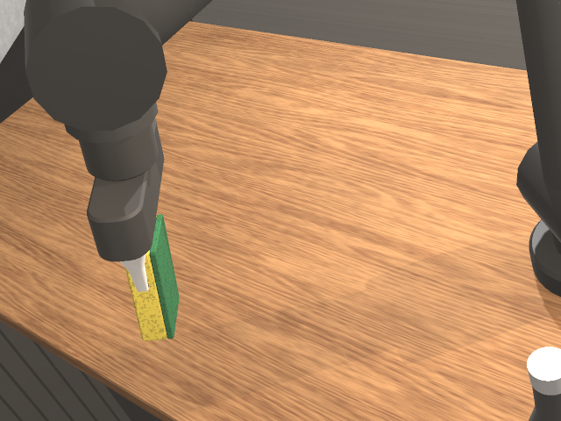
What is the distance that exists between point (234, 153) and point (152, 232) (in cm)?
63.7

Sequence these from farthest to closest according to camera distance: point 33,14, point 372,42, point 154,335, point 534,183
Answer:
point 372,42 > point 534,183 > point 154,335 > point 33,14

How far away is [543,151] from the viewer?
86.1cm

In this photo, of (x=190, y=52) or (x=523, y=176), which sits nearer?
(x=523, y=176)

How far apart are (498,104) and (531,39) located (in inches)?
18.49

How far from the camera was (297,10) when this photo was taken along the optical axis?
1731 millimetres

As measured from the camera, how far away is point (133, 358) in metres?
1.09

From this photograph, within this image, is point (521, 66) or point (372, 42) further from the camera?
point (372, 42)

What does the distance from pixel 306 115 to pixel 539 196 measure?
1.761 ft

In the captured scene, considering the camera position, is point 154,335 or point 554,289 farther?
point 554,289

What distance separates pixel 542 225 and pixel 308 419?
0.34 m

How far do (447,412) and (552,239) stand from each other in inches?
9.18

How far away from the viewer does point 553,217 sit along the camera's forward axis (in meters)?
0.88

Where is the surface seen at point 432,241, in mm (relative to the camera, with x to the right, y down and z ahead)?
(188, 38, 1075)

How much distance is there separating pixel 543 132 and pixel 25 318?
29.81 inches

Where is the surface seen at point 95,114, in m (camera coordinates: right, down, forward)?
(-0.139, -0.072, 0.654)

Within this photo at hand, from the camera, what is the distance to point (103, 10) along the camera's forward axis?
24.00 inches

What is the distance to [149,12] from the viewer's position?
0.64 m

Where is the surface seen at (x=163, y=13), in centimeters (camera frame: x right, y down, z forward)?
(-8.6, -14.5, 64.1)

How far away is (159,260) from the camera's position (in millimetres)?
796

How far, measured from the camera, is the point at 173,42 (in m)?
1.71

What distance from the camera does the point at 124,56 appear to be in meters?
0.63

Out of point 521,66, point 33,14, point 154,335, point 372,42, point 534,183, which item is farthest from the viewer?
point 372,42
